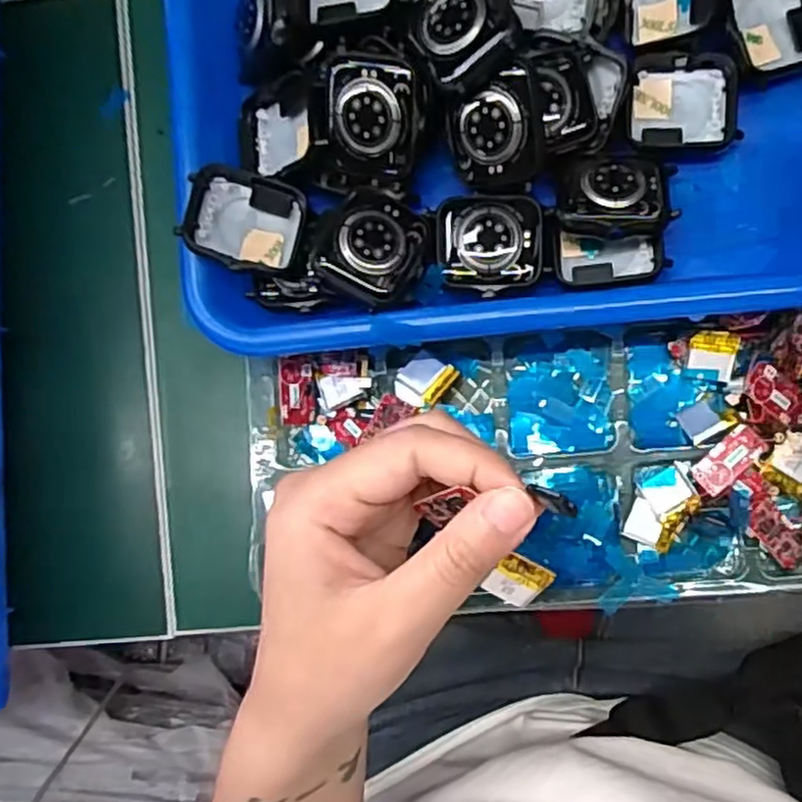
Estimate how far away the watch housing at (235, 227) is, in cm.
26.6
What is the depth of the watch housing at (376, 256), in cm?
26.3
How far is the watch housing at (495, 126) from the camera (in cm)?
25.4
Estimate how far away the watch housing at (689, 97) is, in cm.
26.9
